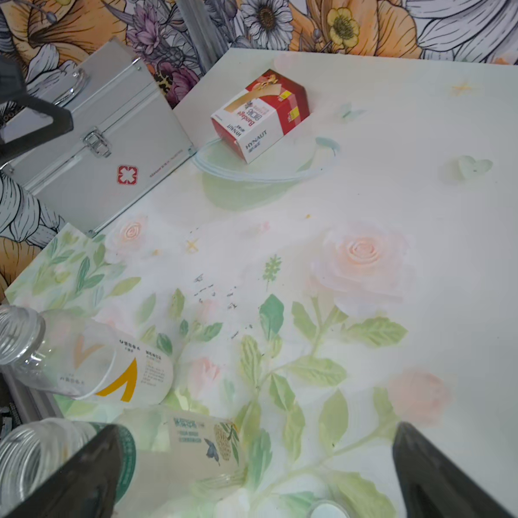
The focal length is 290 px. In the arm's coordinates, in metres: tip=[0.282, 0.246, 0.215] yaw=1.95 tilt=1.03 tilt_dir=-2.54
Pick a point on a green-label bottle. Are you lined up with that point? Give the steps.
Green-label bottle: pixel (190, 449)
Going straight down, the gripper lands at: (336, 447)
Offset right in the image ≈ -0.090 m
Offset up in the image ≈ -0.003 m
Image right, in the arm's axes = (cos(yaw), sin(yaw)) = (cos(1.95), sin(1.95)) = (-0.370, 0.929)
Image up, in the arm's axes = (-sin(yaw), cos(yaw)) = (-0.929, -0.370)
Move = offset right × image right + offset up × image up = -0.090 × (-0.370, 0.929) + (-0.003) × (-0.929, -0.370) = (0.036, -0.083) m
Target = tip + move = (0.282, 0.246) + (0.036, -0.083) = (0.318, 0.163) m
Distance to move = √(0.036² + (-0.083)²) = 0.090 m
Lined up (within 0.02 m)? 0.090 ≥ 0.02, so no
